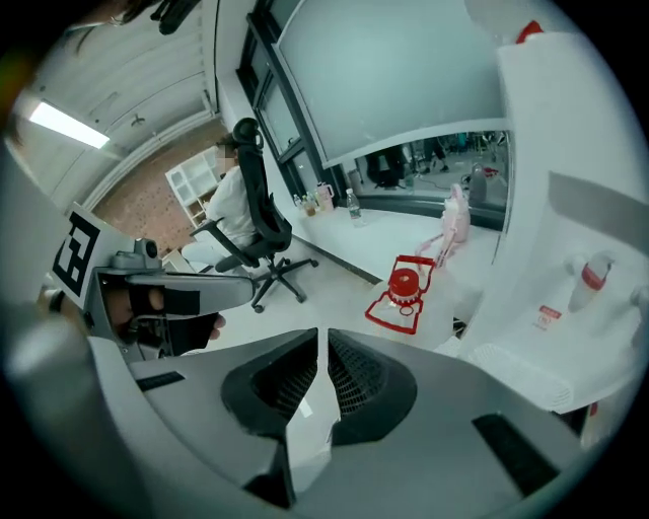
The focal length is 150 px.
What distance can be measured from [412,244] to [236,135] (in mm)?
1095

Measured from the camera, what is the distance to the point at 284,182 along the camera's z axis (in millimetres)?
1968

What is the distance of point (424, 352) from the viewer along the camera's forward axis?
6.7cm

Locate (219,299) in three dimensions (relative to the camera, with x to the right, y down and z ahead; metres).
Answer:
(-0.089, 0.037, 0.113)

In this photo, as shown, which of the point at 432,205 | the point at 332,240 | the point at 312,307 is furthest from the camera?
the point at 332,240

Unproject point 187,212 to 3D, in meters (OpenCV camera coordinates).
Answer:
(-2.323, -0.735, 2.018)

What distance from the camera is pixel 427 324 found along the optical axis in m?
0.278

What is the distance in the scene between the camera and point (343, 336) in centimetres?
9.6

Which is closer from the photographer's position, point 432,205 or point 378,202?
point 432,205

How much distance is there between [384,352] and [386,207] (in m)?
0.974

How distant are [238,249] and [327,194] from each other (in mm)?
788

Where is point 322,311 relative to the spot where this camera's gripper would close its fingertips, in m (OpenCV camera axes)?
(-0.002, 0.308, 0.843)

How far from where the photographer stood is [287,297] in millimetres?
1188

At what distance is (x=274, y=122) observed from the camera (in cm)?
139.3

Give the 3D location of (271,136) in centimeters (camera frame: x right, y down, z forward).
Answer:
(-67.9, -152.9, 160.2)

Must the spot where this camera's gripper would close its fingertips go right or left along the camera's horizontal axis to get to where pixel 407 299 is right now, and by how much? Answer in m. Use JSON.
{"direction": "right", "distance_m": 0.183}

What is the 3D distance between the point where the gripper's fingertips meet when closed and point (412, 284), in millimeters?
258

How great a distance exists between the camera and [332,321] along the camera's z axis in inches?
33.85

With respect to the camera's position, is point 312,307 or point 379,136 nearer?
point 379,136

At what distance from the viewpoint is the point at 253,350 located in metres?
0.072

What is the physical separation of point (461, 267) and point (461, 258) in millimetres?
29

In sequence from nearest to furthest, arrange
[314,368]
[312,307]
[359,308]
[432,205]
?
[314,368], [432,205], [359,308], [312,307]

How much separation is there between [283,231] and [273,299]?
602mm

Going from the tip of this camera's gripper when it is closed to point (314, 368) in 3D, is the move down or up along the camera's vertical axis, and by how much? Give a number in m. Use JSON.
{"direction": "down", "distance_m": 0.030}

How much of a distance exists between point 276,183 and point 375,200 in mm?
1502

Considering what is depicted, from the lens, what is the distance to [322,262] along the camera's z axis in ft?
4.634

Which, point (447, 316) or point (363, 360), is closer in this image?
point (363, 360)
